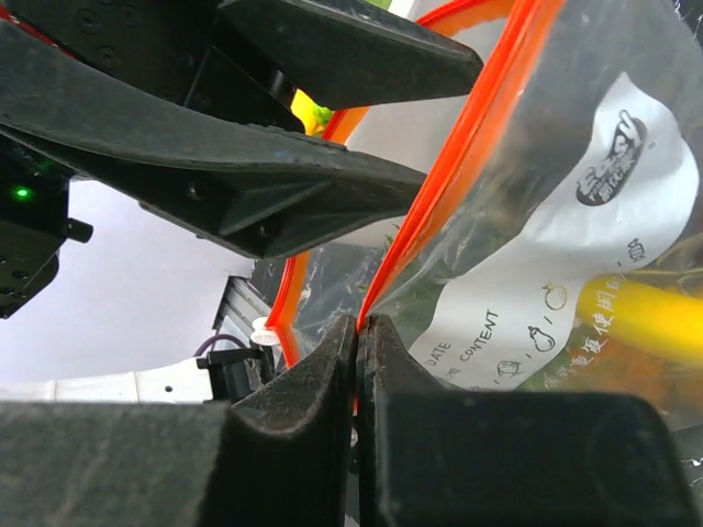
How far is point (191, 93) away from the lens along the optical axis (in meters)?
0.159

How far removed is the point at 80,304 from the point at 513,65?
0.715 meters

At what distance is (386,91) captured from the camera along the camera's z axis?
0.552ft

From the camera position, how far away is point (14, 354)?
0.659 meters

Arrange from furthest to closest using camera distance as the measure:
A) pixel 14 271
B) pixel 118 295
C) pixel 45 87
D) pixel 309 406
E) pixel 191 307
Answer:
pixel 191 307
pixel 118 295
pixel 14 271
pixel 45 87
pixel 309 406

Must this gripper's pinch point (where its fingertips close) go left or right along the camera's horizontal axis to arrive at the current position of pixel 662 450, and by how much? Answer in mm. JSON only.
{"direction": "right", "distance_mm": 17}

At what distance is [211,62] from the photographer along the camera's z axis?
16.2 cm

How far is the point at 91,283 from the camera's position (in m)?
0.683

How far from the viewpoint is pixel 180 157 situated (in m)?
0.125

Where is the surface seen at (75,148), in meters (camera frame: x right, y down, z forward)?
(-0.070, -0.029, 0.127)

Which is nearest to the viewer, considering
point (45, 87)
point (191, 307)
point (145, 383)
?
point (45, 87)

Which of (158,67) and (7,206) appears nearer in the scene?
(158,67)

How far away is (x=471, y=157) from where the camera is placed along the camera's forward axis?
0.366 feet

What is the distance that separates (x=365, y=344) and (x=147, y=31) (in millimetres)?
113

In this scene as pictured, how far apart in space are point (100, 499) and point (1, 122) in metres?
0.114

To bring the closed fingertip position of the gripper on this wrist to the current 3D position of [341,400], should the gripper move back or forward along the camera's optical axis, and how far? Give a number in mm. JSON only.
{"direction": "back", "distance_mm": 48}

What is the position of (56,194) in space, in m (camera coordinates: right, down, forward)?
(-0.126, -0.029, 0.212)

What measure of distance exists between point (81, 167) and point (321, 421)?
0.098 m

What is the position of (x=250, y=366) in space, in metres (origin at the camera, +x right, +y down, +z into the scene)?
(-0.098, 0.101, 0.475)

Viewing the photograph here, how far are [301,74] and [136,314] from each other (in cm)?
65.0

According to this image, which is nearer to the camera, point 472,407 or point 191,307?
point 472,407

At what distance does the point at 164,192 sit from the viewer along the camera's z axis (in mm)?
146

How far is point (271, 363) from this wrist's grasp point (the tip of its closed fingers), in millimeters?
383

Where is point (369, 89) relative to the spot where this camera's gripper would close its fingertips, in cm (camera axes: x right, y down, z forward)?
(0.4, -8.1, 2.1)

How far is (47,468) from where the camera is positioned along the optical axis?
3.2cm

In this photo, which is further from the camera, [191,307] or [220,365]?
[191,307]
